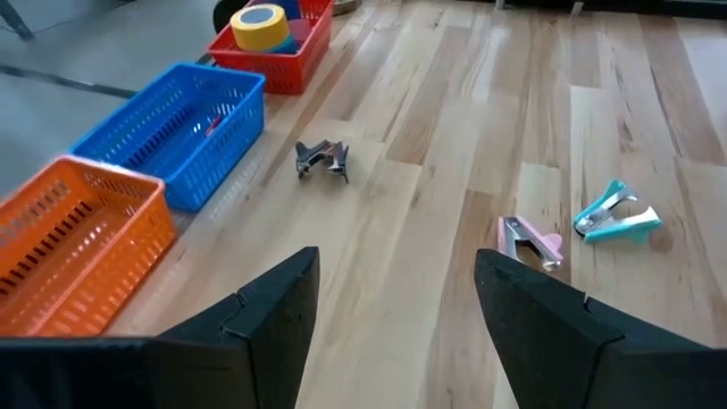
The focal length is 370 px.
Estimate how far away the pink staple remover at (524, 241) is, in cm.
26.6
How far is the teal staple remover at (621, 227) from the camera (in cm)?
28.7
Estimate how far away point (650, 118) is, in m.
0.377
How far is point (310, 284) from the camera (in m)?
0.093
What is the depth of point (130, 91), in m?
2.059
